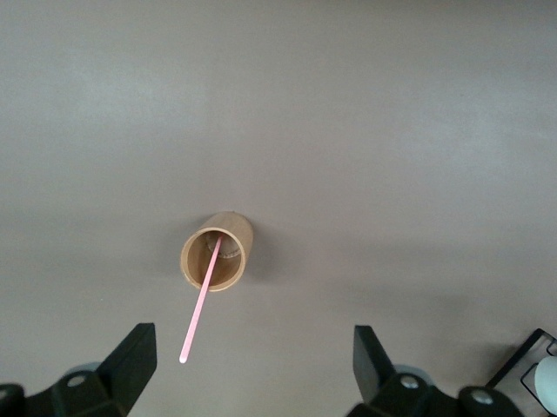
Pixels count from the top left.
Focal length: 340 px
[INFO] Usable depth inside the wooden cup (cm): 11.7
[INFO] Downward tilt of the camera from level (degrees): 81
